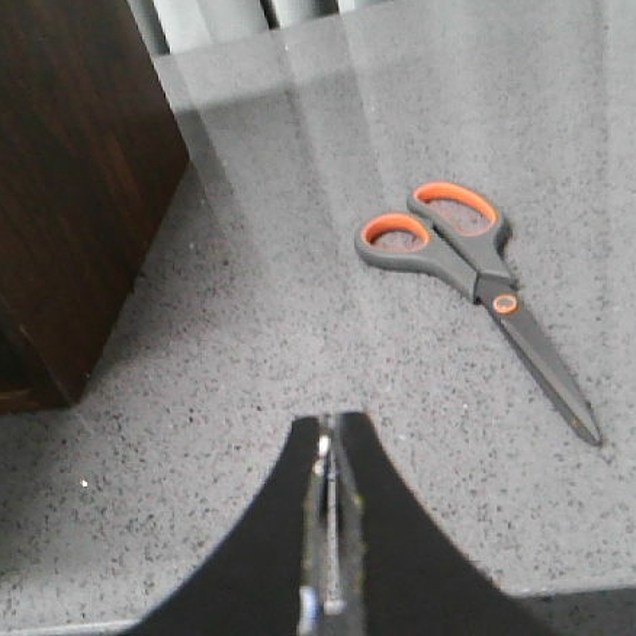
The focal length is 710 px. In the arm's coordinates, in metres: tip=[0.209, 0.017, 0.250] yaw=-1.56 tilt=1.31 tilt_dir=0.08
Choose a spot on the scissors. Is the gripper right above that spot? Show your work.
Scissors: at (455, 235)
Going straight down, the gripper lands: below the image
Gap right in the image ~ 0.040 m
Gap up in the image ~ 0.240 m
Image right, in the arm's axes = (cos(yaw), sin(yaw)) = (cos(-1.56), sin(-1.56)) = (0.011, -1.000)
Image up, in the arm's axes = (-sin(yaw), cos(yaw)) = (1.000, 0.011)
Move = gap right * image right + gap up * image up = 0.040 * (0.011, -1.000) + 0.240 * (1.000, 0.011) = (0.240, -0.037) m
Goal = tip + move = (0.209, 0.017) + (0.240, -0.037) = (0.449, -0.020) m
Length of the move = sqrt(0.240**2 + (-0.037)**2) = 0.243 m
Lined up (within 0.02 m)? 0.243 >= 0.02, so no
